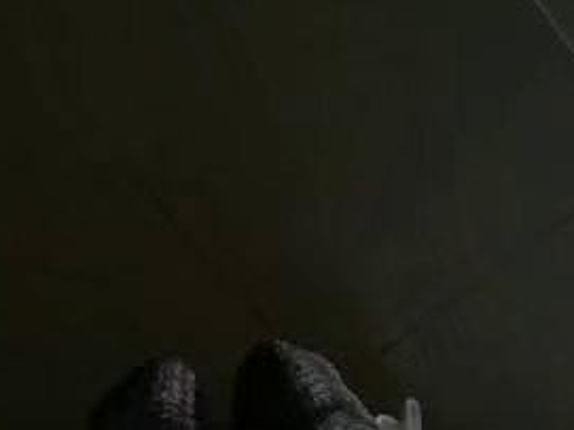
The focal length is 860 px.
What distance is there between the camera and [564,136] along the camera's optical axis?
20.87 inches

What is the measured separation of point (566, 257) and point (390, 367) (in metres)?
0.122

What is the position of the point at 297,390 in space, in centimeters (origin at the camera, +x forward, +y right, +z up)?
(8.0, 0.1, -1.7)

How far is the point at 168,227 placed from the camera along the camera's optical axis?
1.715 feet

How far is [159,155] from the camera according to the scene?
510 millimetres

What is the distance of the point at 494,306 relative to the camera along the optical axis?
55.0 centimetres

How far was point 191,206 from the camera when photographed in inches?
20.45

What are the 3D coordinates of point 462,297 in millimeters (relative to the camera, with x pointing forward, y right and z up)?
(547, 105, -52)

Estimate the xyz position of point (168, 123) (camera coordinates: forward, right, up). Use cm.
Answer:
(50.5, -7.0, 5.2)

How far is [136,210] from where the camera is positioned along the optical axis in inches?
20.42

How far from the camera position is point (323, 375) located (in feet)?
0.279

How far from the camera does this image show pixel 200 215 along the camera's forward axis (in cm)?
52.2

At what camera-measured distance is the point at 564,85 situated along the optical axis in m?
0.524
